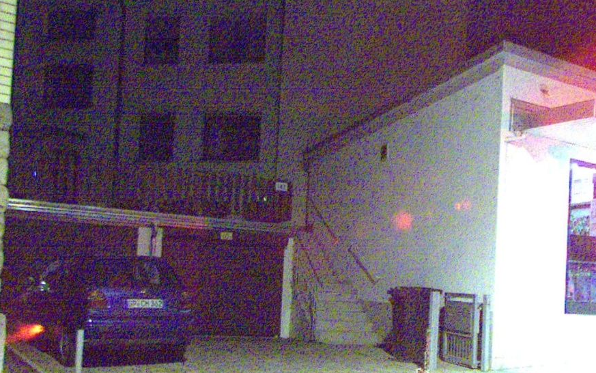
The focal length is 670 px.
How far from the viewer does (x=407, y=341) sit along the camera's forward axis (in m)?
10.0

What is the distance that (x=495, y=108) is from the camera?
9.62m

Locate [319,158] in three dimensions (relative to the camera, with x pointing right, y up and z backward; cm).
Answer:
(49, 60, -1628)

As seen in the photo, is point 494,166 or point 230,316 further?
point 230,316

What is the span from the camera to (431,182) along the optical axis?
11098mm

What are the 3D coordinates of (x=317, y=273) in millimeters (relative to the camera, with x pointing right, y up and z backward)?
(423, -1841, -14710)

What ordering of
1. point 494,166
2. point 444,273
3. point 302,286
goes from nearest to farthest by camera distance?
1. point 494,166
2. point 444,273
3. point 302,286

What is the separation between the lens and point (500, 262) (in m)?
9.43

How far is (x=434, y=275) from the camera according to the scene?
10.7m

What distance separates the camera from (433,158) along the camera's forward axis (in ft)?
36.5

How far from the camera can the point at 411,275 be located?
11.4 m

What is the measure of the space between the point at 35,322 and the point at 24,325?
70 centimetres

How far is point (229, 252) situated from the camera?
13.5 metres

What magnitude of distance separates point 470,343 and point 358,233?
179 inches

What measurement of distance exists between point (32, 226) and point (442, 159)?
7.30 metres

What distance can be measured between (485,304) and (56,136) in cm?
1416

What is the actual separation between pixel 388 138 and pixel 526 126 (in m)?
3.31

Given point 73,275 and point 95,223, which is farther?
point 95,223

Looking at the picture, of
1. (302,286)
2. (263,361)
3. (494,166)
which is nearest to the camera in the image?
(263,361)

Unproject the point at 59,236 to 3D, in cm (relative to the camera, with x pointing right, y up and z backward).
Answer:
(-445, -89, -1222)

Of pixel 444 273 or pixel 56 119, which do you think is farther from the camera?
pixel 56 119

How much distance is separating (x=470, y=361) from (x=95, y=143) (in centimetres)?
1327

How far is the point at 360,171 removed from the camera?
547 inches
